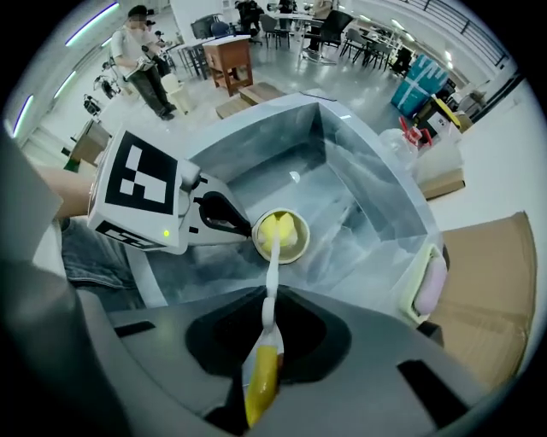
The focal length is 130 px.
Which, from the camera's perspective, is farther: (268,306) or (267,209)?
(267,209)

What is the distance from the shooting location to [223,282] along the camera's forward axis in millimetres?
252

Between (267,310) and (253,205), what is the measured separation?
221mm

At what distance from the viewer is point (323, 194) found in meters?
0.290

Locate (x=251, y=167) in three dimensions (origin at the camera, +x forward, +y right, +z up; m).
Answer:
(0.295, -0.052, 0.130)

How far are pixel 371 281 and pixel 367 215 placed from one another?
16.8cm

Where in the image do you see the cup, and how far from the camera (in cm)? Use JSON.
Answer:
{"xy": [297, 247], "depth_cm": 20.8}

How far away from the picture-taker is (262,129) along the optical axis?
0.676 feet

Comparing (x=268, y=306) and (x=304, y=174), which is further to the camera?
(x=304, y=174)

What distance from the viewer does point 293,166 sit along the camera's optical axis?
0.980 ft

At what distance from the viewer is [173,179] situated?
0.298 feet

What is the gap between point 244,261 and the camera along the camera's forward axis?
0.857 feet

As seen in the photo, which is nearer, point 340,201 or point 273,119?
point 273,119

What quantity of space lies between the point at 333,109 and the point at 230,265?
387 mm

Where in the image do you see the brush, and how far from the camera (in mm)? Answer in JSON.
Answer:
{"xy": [271, 271], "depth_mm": 118}

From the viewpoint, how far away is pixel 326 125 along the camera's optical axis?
228 millimetres

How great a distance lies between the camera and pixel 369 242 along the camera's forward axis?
27.4 centimetres

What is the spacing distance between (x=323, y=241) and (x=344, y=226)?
0.214 ft

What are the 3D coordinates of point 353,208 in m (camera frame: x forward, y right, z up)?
(0.287, 0.197, 0.031)
